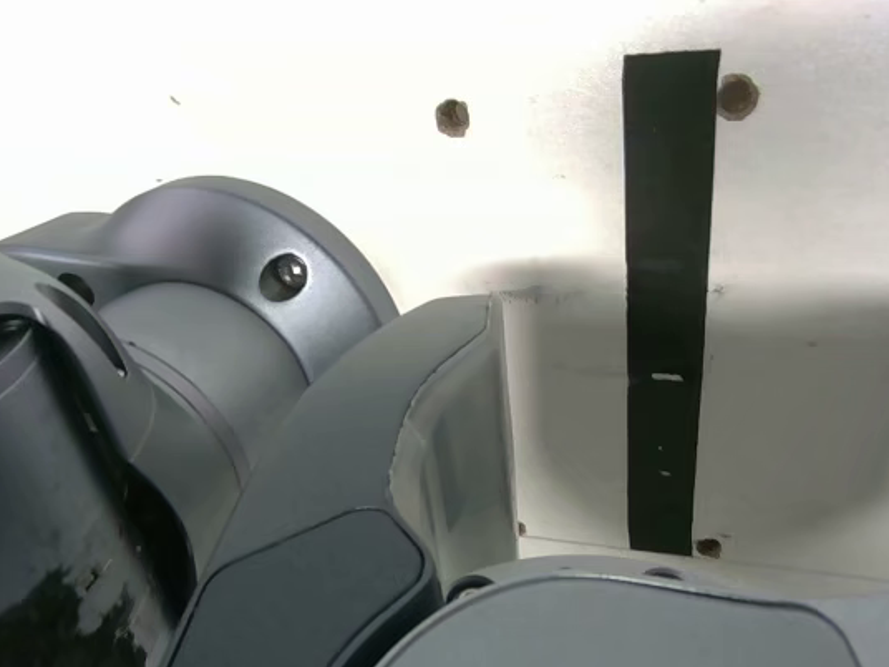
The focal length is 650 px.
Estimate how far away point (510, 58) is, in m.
0.145
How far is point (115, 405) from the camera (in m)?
0.122
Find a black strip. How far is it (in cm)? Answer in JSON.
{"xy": [669, 292], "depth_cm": 16.4}
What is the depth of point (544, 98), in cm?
14.7
